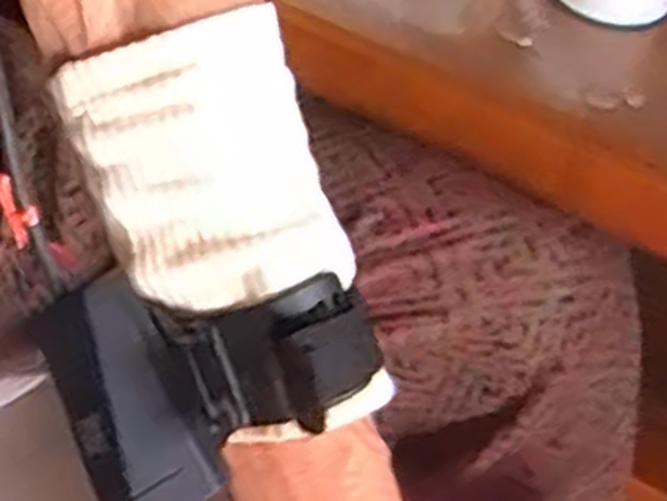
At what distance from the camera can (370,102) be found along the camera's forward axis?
0.46 meters

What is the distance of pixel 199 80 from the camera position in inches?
11.27

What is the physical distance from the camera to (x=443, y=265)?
1.390 ft

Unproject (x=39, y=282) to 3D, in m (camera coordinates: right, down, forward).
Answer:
(-0.134, 0.015, 0.455)

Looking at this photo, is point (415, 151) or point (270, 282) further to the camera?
point (415, 151)

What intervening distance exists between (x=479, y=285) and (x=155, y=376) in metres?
0.18

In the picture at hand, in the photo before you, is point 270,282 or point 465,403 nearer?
point 270,282

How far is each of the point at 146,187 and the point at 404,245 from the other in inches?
6.10

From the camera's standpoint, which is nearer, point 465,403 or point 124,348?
point 124,348

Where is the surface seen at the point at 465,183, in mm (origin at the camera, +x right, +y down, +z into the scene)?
(54, -28, 437)

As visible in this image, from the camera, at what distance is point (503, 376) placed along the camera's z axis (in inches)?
17.59

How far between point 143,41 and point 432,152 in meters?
0.19

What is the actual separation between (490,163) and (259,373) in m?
0.18

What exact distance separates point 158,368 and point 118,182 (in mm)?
57

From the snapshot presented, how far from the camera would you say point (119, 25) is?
0.29 m

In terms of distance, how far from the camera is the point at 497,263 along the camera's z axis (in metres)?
0.42

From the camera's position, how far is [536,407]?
45.3 cm

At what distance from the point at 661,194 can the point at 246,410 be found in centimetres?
20.0

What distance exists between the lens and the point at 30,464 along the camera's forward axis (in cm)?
77.4

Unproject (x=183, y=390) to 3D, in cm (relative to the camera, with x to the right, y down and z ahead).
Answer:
(-4.3, 4.0, 28.7)

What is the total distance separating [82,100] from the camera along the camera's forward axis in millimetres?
295
